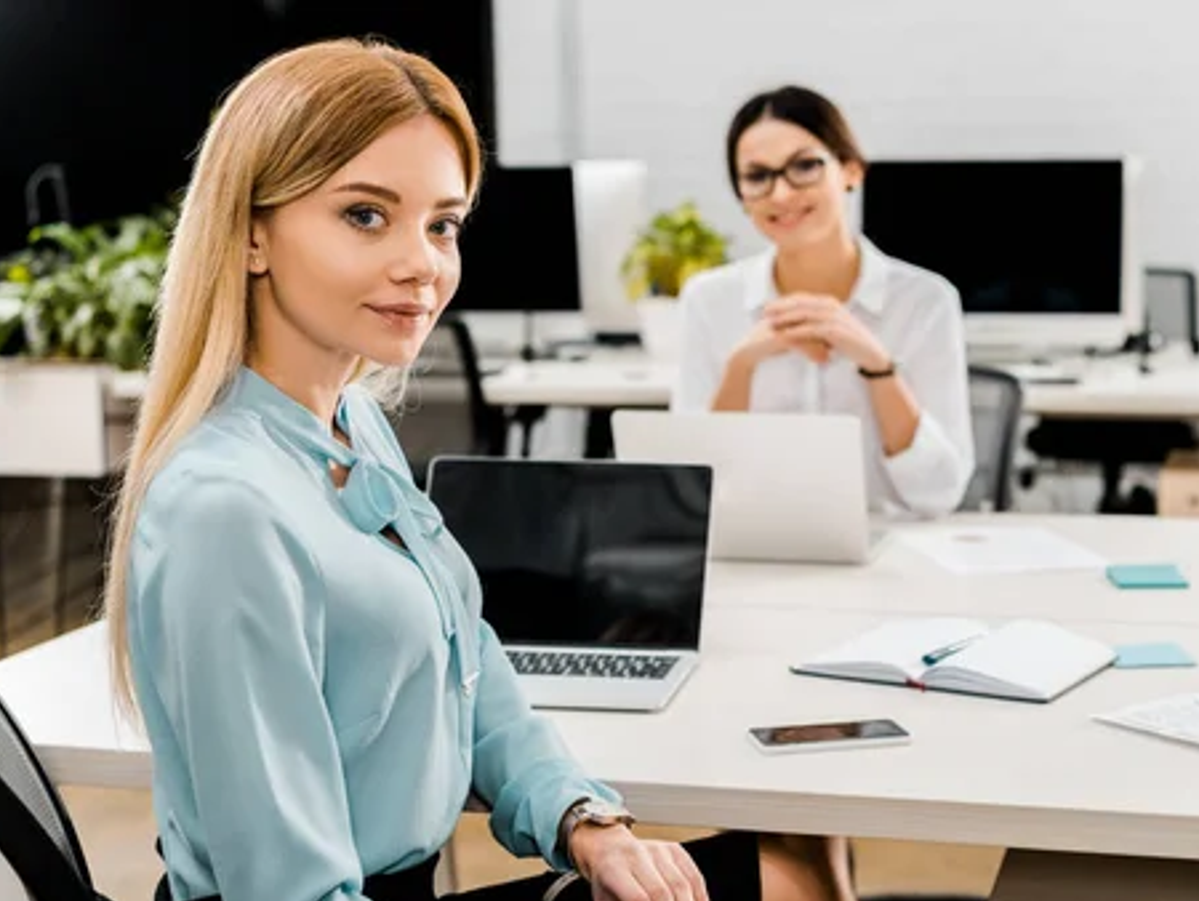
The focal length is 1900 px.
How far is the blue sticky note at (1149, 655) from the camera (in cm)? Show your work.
Edges: (1114, 661), (1195, 661)
Actual size across the line of sight: about 8.7 cm
Size in the image = 1195 - 1114 = 81 px
Distance from the camera = focal length * actual size / size in the image = 1900 * 8.7 / 81 = 204.1 cm
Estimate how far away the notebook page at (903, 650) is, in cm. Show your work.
Edges: (798, 662), (977, 636)
Actual size across the line of sight: about 19.5 cm
Size in the image = sqrt((977 - 798)^2 + (662 - 636)^2) = 181 px
Distance from the camera = focal length * actual size / size in the image = 1900 * 19.5 / 181 = 204.7 cm
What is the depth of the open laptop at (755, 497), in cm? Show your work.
Edges: (614, 456), (864, 462)
Actual size across the line of sight: about 32.0 cm
Size in the image = sqrt((864 - 614)^2 + (462 - 456)^2) = 250 px
Distance from the camera = focal length * actual size / size in the image = 1900 * 32.0 / 250 = 243.2 cm
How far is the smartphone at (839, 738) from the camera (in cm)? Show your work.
Edges: (752, 741), (906, 730)
Actual size across the line of sight: about 14.2 cm
Size in the image = sqrt((906 - 752)^2 + (741 - 730)^2) = 154 px
Distance from the camera = focal length * actual size / size in the image = 1900 * 14.2 / 154 = 175.2 cm
